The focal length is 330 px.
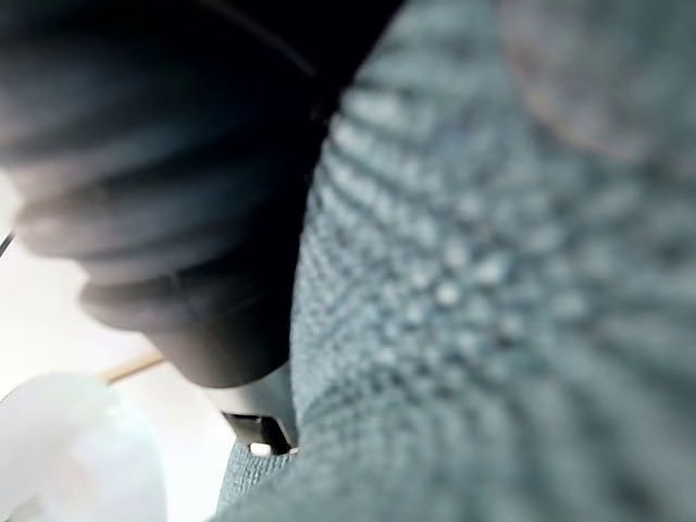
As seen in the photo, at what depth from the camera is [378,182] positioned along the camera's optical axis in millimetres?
55

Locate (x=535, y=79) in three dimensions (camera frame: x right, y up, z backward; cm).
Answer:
(3.1, 3.1, -5.2)

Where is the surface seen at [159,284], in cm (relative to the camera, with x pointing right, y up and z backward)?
(-4.1, -0.2, -7.4)

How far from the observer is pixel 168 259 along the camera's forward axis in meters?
0.068

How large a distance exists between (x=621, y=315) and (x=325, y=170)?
0.051 meters

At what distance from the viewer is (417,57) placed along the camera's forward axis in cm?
6.1

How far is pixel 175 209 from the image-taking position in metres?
0.063

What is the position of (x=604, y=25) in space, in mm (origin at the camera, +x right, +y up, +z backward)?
(38, 36, -47)

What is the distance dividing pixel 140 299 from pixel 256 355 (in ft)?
0.113

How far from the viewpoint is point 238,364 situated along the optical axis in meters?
0.097

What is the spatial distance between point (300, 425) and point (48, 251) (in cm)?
6.6

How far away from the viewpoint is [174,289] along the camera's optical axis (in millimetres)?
79

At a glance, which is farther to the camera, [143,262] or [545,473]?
[143,262]

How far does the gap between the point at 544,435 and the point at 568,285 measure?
0.074 ft

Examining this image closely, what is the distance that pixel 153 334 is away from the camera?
85 millimetres

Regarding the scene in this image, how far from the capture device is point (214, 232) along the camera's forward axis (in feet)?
0.239

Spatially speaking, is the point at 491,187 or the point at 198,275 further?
the point at 198,275

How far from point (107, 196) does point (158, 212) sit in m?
0.012

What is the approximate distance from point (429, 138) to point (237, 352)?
7.2 cm

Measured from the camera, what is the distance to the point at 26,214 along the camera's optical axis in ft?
0.209

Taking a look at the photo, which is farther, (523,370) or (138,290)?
(138,290)
